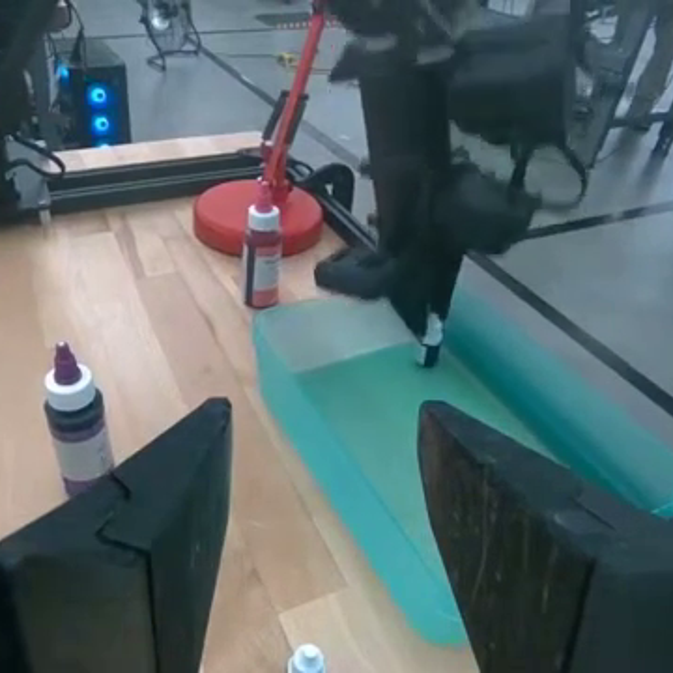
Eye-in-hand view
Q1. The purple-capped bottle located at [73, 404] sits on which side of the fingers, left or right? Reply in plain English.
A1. Hmm, left.

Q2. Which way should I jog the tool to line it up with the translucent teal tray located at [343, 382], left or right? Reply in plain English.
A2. The answer is right.

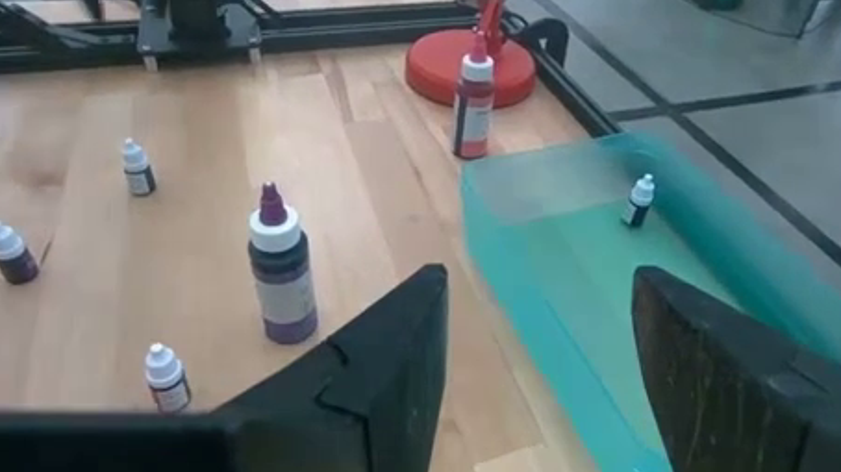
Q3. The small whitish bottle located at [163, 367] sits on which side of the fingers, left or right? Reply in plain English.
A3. Hmm, left.

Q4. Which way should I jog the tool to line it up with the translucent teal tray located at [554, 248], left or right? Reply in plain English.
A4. The answer is right.

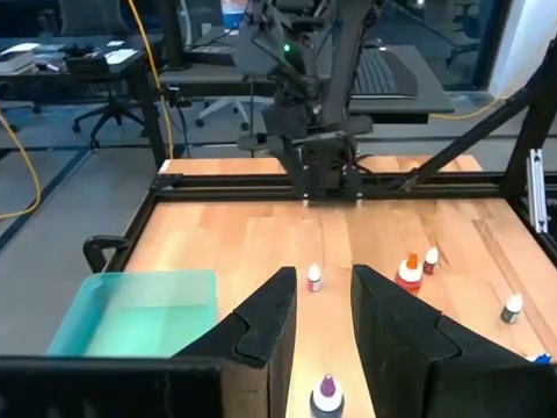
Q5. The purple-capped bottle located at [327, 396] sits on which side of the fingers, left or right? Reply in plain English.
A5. Hmm, right.

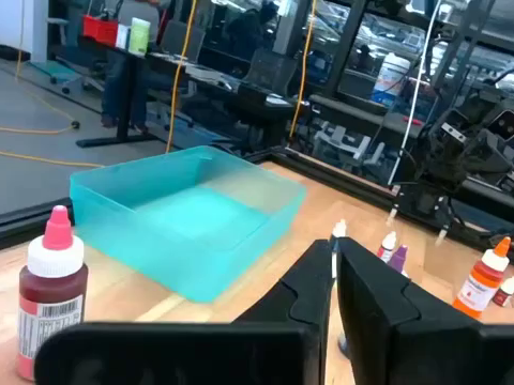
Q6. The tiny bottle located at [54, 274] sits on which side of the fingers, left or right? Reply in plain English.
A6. Hmm, left.

